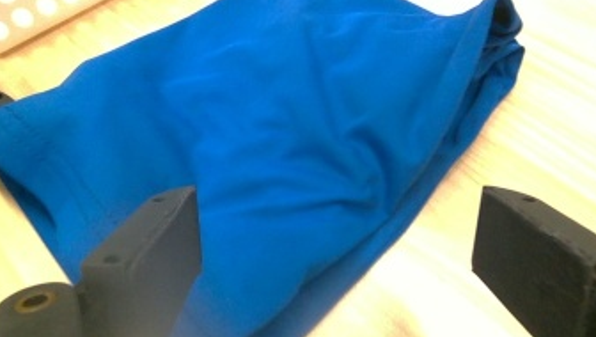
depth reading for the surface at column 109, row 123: 0.156 m
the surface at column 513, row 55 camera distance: 0.187 m
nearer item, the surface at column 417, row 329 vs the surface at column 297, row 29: the surface at column 417, row 329
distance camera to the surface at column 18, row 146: 0.148 m
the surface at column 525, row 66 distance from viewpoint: 0.201 m
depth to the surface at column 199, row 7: 0.236 m
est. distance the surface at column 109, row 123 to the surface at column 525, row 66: 0.203 m
